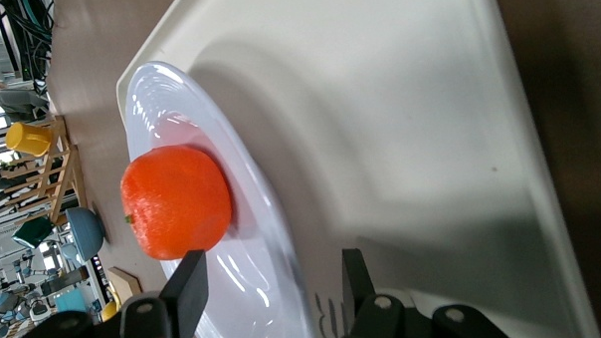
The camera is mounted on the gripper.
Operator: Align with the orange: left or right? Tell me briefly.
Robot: Easy: left.
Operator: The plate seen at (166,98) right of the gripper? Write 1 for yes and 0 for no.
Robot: 0
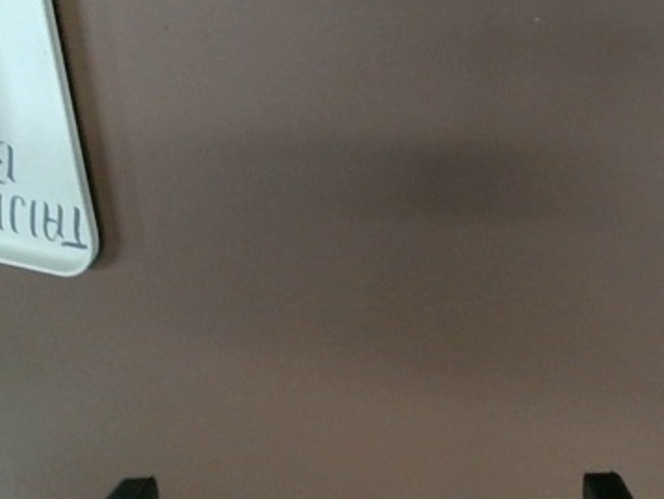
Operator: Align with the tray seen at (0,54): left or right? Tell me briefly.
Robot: Easy: left.
